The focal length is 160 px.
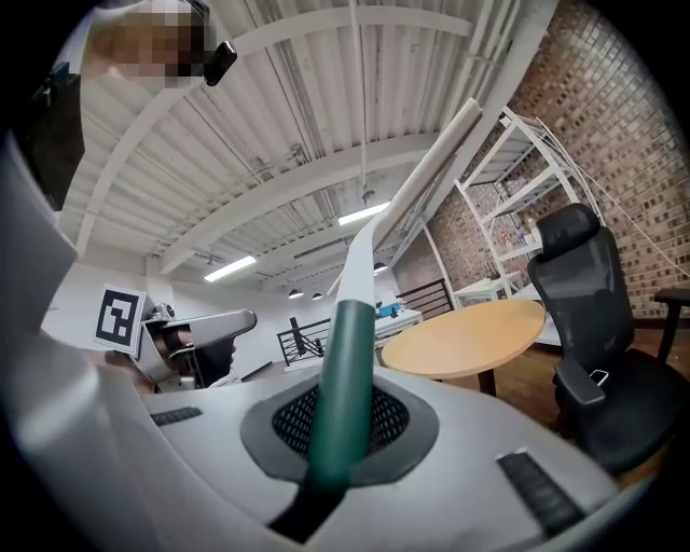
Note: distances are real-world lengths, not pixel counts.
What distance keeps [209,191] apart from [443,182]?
3800 millimetres

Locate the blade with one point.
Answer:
(426, 178)

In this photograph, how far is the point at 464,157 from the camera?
1815 millimetres

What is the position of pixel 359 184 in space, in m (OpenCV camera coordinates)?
(0.227, -1.643, 2.661)

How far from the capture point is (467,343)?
0.626m

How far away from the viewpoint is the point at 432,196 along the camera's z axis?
307.0cm

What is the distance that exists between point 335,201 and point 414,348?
9.319 feet

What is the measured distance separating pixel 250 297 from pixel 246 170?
443.2 centimetres

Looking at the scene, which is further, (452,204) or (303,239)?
(303,239)

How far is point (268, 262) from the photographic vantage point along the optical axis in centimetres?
381.0

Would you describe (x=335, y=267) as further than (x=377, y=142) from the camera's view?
Yes

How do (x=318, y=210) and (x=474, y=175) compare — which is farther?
(x=318, y=210)

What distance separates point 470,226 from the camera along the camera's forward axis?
2.340m

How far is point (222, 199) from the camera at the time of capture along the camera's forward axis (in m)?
1.856

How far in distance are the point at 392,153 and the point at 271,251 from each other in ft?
11.048

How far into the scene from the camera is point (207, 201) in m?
1.734

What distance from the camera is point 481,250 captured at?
226.9 centimetres

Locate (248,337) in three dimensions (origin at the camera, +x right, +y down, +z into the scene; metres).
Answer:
(-2.908, 1.804, 4.226)
